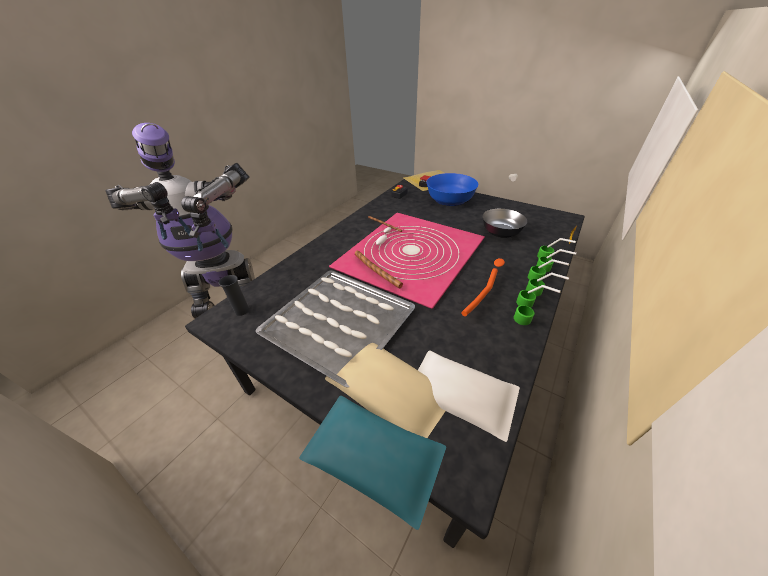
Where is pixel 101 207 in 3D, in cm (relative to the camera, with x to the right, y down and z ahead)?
(-198.9, -56.7, 213.5)

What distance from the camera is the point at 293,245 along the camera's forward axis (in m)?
3.56

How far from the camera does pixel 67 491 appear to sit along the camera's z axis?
1.04 meters

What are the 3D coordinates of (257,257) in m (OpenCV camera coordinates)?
(-1.413, -0.341, 3.388)

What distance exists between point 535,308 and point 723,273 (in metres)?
1.10

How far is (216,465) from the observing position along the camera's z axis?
5.832ft

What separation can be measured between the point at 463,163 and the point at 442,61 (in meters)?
0.97

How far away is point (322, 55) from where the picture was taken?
127.71 inches

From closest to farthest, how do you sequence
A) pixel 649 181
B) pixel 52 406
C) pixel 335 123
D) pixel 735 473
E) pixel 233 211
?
pixel 735 473
pixel 649 181
pixel 52 406
pixel 233 211
pixel 335 123

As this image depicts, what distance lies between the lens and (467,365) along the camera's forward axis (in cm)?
139.0

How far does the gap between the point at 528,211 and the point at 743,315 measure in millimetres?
2222

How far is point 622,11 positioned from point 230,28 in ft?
9.65

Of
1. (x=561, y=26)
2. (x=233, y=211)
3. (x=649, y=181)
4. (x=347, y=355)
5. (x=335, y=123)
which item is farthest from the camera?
(x=335, y=123)

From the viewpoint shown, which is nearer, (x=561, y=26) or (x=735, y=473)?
(x=735, y=473)

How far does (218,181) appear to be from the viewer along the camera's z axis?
138.8 centimetres

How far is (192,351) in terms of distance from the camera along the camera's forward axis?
241.4cm

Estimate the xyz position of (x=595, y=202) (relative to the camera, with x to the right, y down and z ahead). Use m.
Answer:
(2.024, -0.818, 2.903)

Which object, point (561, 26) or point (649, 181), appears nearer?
point (649, 181)

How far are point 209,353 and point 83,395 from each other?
82.2 centimetres

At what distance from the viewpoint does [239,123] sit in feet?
9.01

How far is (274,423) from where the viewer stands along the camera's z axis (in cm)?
195.9

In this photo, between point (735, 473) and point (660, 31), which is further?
point (660, 31)

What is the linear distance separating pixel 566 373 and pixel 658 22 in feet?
8.28
